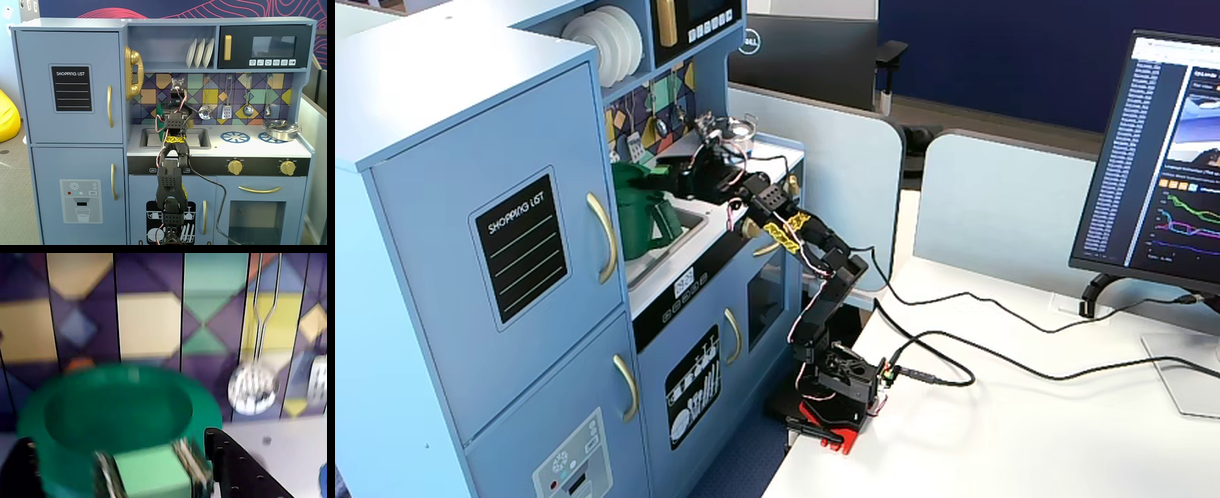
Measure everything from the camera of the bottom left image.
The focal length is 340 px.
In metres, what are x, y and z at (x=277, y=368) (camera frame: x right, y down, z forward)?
(0.112, -0.006, 0.364)

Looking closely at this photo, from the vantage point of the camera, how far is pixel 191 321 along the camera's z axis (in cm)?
32.7

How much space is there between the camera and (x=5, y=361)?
1.045 ft

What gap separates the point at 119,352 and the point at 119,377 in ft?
0.082

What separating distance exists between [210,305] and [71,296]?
5.12 inches

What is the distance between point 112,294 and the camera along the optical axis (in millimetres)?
303

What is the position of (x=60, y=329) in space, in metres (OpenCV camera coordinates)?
(-0.109, -0.042, 0.311)

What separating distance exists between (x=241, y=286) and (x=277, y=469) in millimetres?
186

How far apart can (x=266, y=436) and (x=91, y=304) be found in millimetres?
238

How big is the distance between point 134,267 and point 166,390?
117 mm

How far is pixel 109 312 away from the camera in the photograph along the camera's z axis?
310mm

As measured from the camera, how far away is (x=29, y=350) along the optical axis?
31.6 centimetres

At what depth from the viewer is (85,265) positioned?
28.7 cm

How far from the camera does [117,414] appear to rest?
0.317 meters

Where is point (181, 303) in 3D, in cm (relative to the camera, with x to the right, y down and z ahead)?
(0.6, -6.6, 31.7)

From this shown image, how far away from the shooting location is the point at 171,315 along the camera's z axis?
321 mm

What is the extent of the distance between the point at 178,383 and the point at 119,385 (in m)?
0.059

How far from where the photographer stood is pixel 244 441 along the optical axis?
37.1cm
